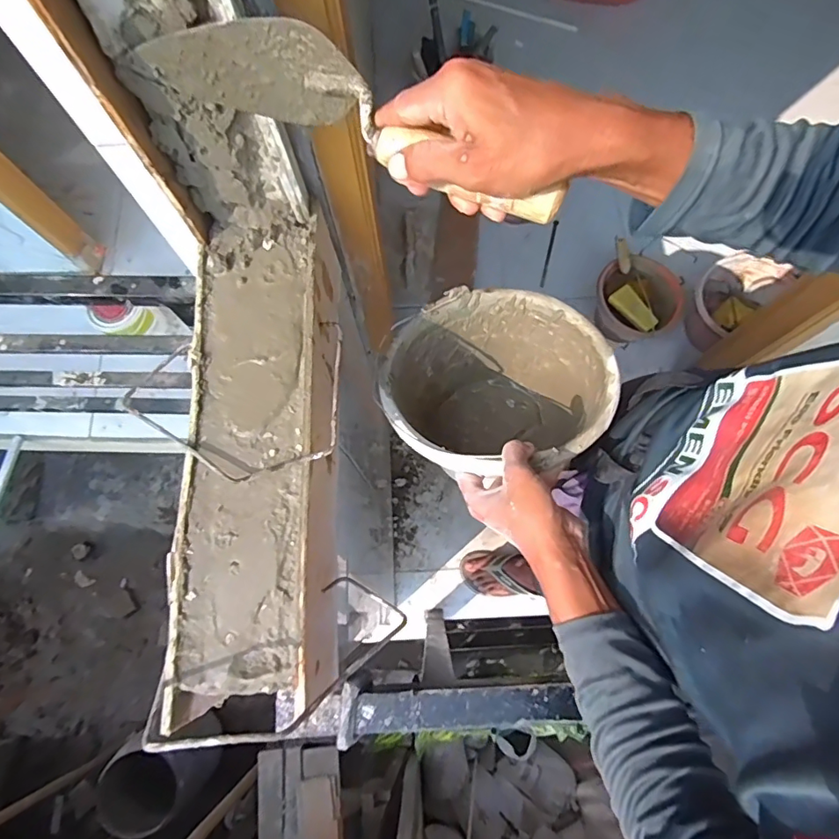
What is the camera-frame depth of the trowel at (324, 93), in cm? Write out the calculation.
Edge pixels: (141, 44), (564, 202)
Physical size parallel to the image plane ≈ 30.9 cm
Size in pixels = √((564 − 141)² + (202 − 44)²) = 452 px
Focal length ≈ 520 px
Distance from the camera = focal length × physical size ÷ size in pixels = 520 × 30.9 ÷ 452 = 35.5 cm
